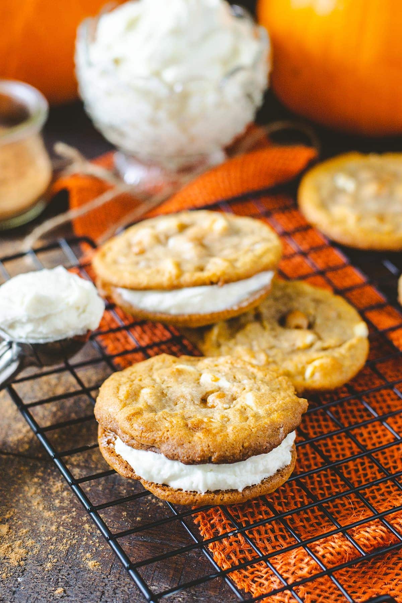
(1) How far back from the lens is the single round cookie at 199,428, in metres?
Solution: 0.332 metres
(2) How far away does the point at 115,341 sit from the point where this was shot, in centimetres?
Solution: 42.4 centimetres
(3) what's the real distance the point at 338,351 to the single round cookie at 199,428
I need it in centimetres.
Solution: 8.8 centimetres
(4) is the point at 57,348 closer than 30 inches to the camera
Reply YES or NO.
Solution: YES
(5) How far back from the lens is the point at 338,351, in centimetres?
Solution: 39.5 centimetres
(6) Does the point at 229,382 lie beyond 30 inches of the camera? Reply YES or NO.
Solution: NO
